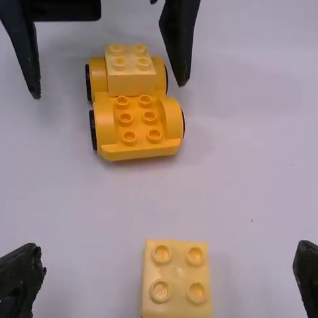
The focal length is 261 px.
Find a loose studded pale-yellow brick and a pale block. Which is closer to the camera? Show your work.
Loose studded pale-yellow brick: at (178, 281), depth: about 12.2 cm
Pale block: at (131, 79), depth: about 17.4 cm
Comparison: 12.2 < 17.4
Closer: loose studded pale-yellow brick
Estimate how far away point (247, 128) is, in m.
0.217
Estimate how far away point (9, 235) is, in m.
0.141
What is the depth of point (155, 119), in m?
0.170
